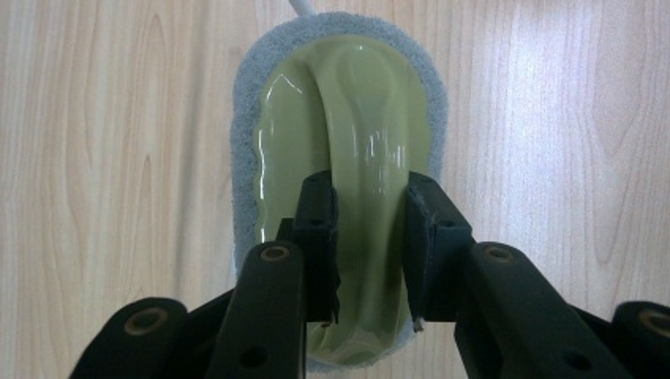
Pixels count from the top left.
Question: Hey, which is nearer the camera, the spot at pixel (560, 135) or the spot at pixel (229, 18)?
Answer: Between the spot at pixel (229, 18) and the spot at pixel (560, 135), the nearer to the camera turns out to be the spot at pixel (560, 135).

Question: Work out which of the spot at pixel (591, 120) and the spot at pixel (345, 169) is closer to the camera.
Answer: Of the spot at pixel (345, 169) and the spot at pixel (591, 120), the one nearer the lens is the spot at pixel (345, 169).

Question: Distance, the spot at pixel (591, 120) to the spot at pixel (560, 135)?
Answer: The vector from the spot at pixel (591, 120) to the spot at pixel (560, 135) has a length of 0.017 metres.

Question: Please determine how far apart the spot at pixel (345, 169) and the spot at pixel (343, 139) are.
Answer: In the real scene, the spot at pixel (345, 169) and the spot at pixel (343, 139) are separated by 0.008 metres, point to point.

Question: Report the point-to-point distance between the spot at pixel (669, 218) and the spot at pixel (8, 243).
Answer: The straight-line distance between the spot at pixel (669, 218) and the spot at pixel (8, 243) is 0.429 metres.

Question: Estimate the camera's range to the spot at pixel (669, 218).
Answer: In this image, the depth of the spot at pixel (669, 218) is roughly 0.178 metres.

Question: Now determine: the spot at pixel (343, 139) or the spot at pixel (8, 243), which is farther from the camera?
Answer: For the spot at pixel (343, 139) versus the spot at pixel (8, 243), the deeper object is the spot at pixel (8, 243).

